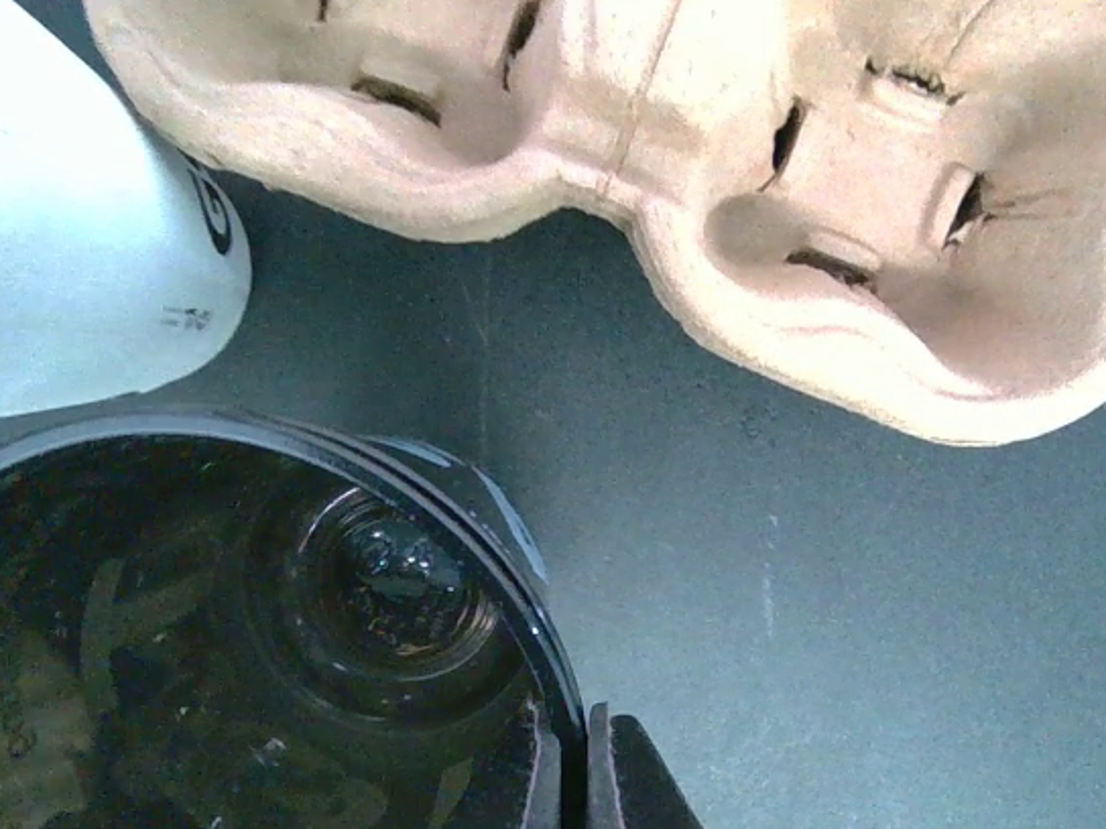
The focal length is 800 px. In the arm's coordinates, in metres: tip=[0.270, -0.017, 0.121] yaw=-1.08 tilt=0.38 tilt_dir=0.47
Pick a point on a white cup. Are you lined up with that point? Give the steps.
White cup: pixel (86, 254)
Going straight down, the gripper lands at: (574, 576)
Offset right in the picture ≈ -0.076 m
Offset up in the picture ≈ 0.066 m
Picture right, in the arm's axes = (cos(yaw), sin(yaw)) = (cos(-1.08), sin(-1.08)) = (0.471, -0.882)
Picture up, in the arm's axes = (-sin(yaw), cos(yaw)) = (0.882, 0.471)
Move = offset right · picture right + offset up · picture up = -0.076 · (0.471, -0.882) + 0.066 · (0.882, 0.471) = (0.022, 0.098) m
Goal = tip + move = (0.270, -0.017) + (0.022, 0.098) = (0.292, 0.081) m
Distance to move = √(0.022² + 0.098²) = 0.100 m
Lined up (within 0.02 m)? 0.100 ≥ 0.02, so no
